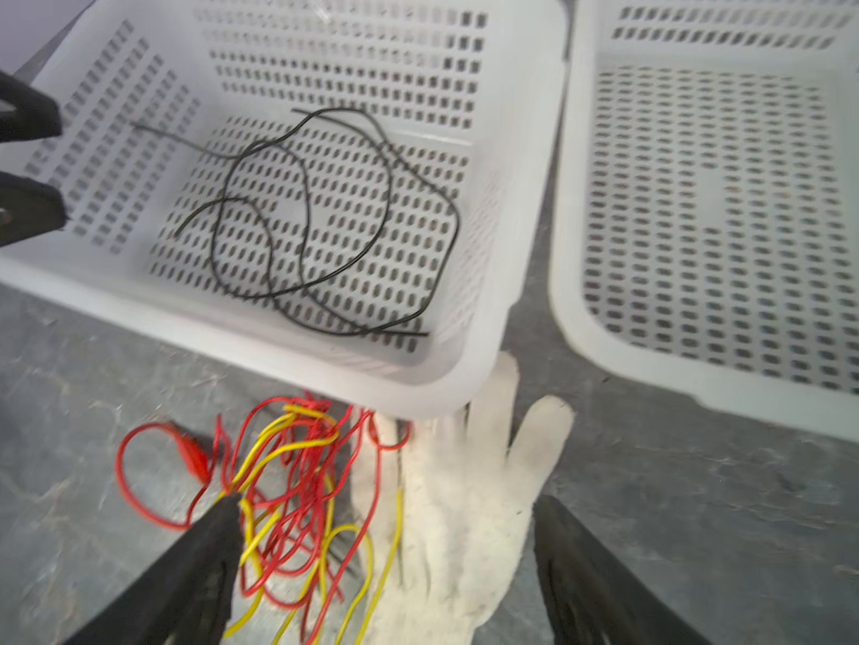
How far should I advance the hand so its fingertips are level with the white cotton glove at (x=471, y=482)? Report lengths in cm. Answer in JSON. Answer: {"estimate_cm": 9.6}
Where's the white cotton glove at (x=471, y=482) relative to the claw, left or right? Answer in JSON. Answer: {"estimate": "right"}
